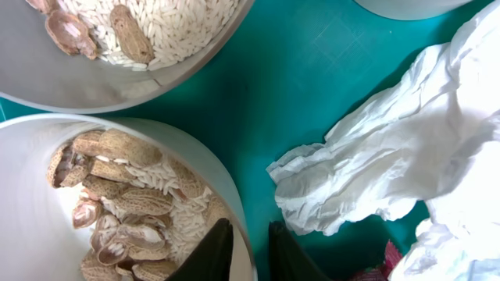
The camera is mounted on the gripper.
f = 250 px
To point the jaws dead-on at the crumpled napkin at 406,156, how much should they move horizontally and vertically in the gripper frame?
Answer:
Move the gripper 2.5 in to the right and 0.8 in up.
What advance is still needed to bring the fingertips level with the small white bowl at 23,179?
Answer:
Roughly 0.7 in ahead of the tips.
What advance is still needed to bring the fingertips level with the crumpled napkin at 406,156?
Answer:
Roughly 0.8 in ahead of the tips.
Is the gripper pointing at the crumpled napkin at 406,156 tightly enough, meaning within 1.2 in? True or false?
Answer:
False
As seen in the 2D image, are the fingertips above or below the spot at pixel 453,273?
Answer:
In the 2D image, the fingertips are above the spot at pixel 453,273.
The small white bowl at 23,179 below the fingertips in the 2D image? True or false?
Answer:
False.
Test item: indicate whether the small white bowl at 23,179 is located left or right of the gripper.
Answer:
Left for the small white bowl at 23,179.
